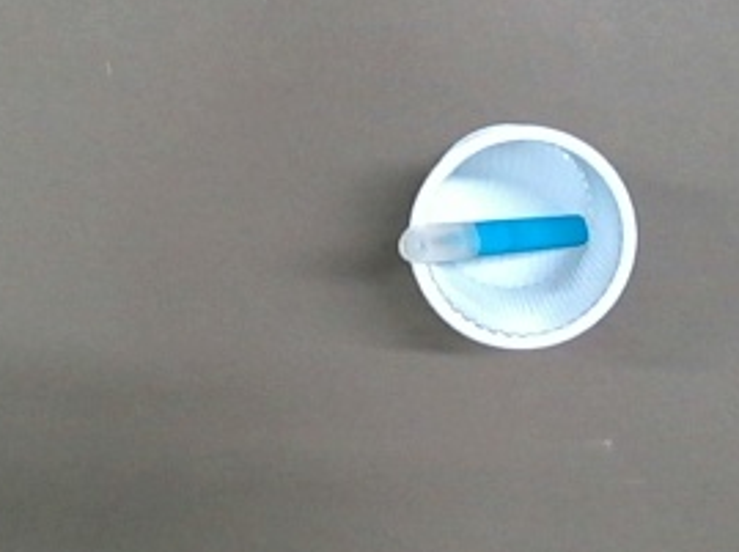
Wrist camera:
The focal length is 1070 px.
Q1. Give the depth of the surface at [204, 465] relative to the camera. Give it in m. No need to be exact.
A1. 0.55 m.

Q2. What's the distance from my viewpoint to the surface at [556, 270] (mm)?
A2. 506 mm.

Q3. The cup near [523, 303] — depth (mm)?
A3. 482 mm.

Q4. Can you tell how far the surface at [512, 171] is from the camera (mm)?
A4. 506 mm.

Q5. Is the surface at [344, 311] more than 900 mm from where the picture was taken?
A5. No.

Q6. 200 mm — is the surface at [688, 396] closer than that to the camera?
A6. No.

